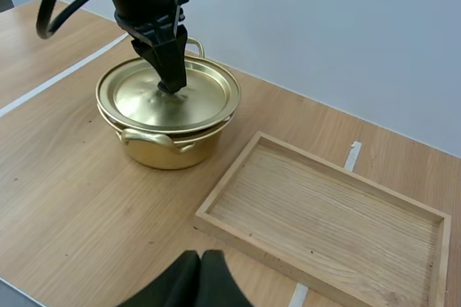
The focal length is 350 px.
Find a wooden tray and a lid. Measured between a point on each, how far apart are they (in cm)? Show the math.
Wooden tray: pixel (365, 245), depth ≈ 38.6 cm
Lid: pixel (129, 97), depth ≈ 40.5 cm
Offset across the image ≈ 32.0 cm
Depth offset = 40.5 - 38.6 = 1.9 cm
Straight-line distance = √(offset across the image² + depth offset²) = √(32.0² + 1.9²) = 32.1 cm
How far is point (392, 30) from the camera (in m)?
0.446
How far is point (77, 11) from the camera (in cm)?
65.6
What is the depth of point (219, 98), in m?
0.427
